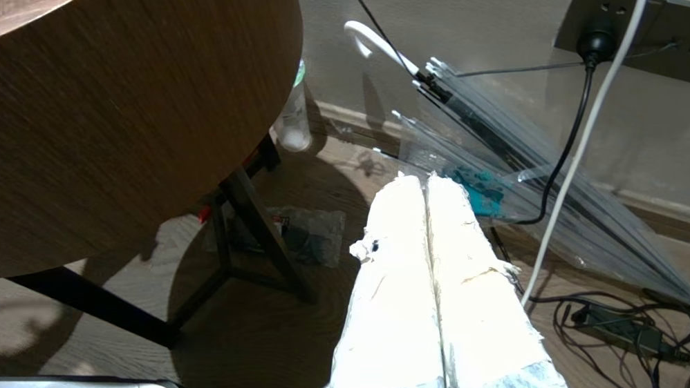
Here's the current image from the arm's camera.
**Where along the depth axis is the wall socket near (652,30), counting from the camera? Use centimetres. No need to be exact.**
about 45 centimetres

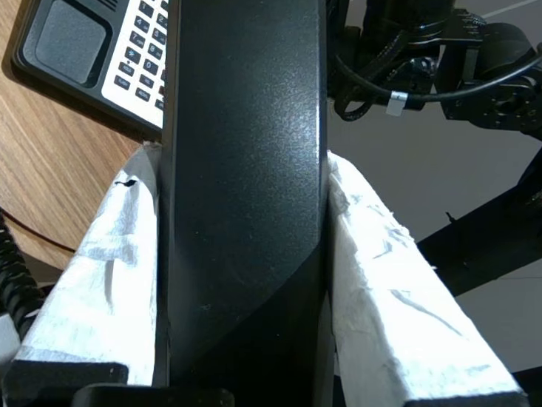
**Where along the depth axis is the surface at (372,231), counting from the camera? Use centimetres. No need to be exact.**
about 9 centimetres

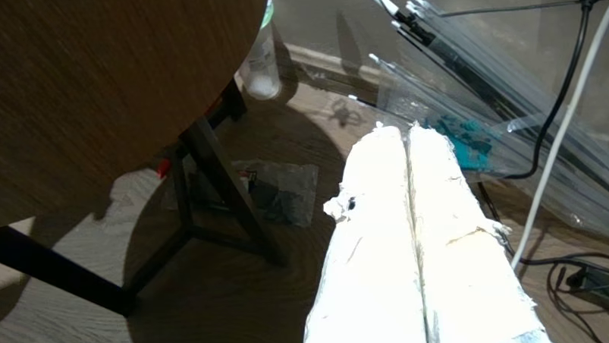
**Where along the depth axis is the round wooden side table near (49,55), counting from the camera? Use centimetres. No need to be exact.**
about 23 centimetres

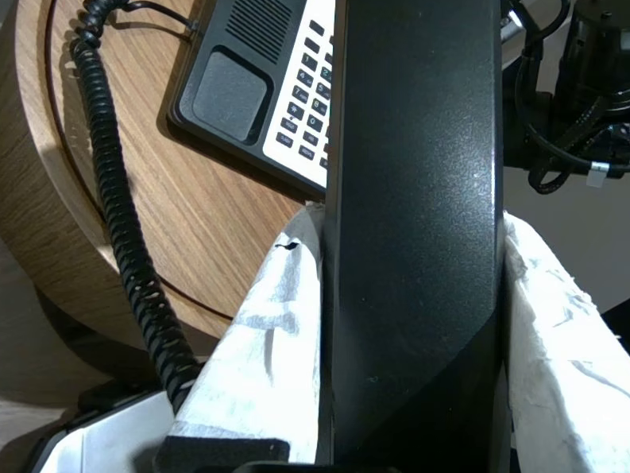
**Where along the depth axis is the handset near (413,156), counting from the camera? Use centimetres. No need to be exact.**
about 10 centimetres

